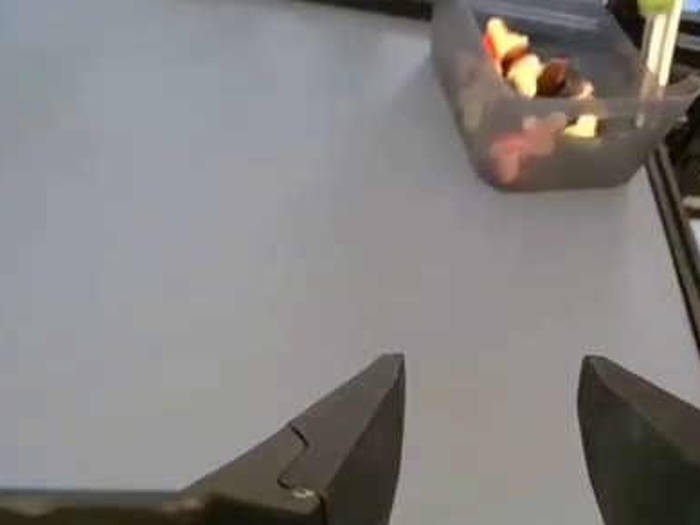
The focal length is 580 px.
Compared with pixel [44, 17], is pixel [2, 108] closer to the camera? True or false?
true

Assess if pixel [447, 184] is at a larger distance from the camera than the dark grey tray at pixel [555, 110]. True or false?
true

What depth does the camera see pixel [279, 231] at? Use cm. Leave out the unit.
35.4

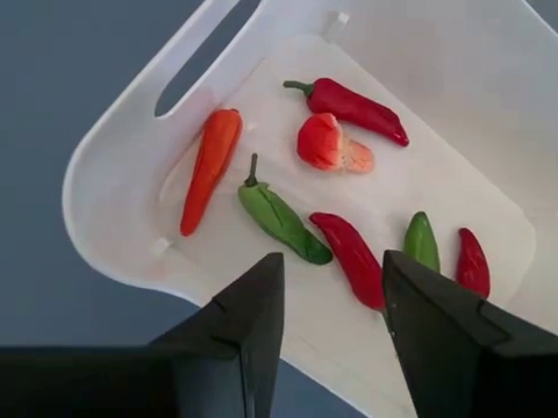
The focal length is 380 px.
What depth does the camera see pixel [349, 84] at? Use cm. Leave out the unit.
18.8

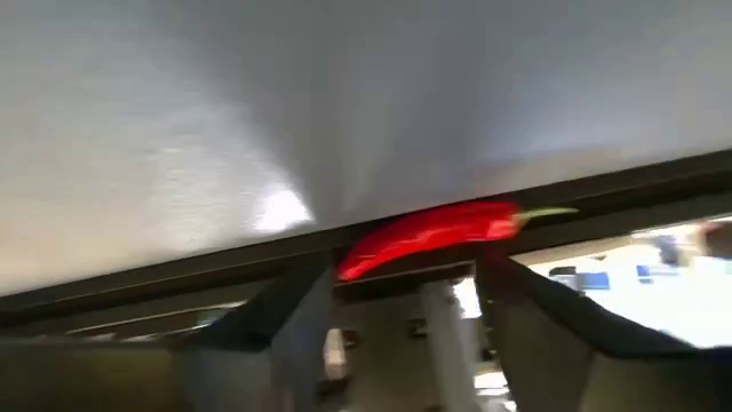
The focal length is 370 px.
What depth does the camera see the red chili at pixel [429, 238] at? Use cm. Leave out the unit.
10.0

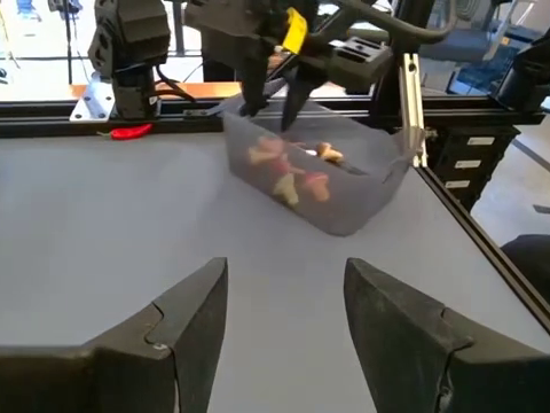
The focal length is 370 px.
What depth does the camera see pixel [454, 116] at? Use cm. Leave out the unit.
57.8

